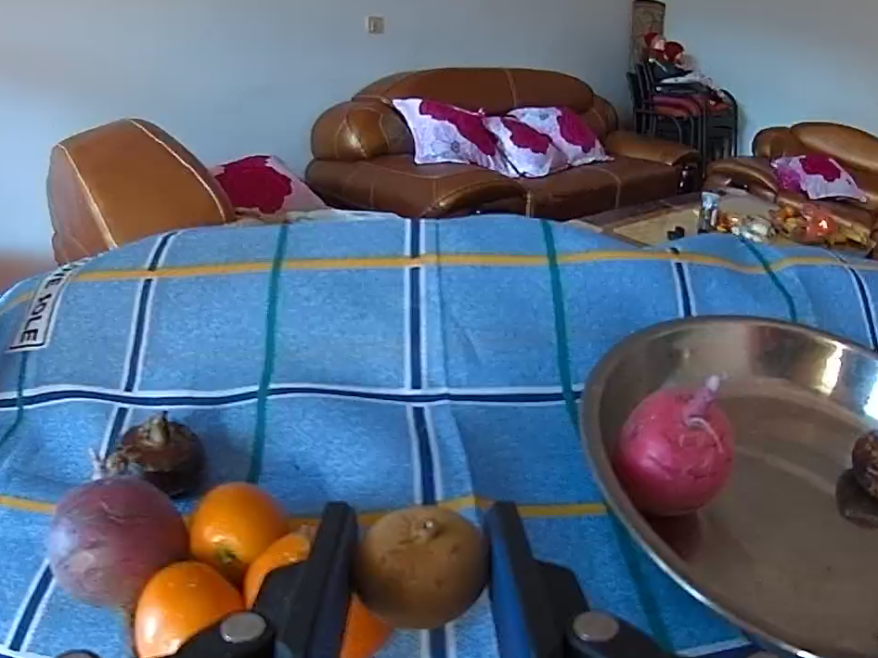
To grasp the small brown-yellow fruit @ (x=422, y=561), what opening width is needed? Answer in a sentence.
I'd say 1 in.
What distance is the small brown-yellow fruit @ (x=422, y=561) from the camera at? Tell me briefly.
4 in or so.
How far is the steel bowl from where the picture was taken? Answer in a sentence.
The depth is 7 in.
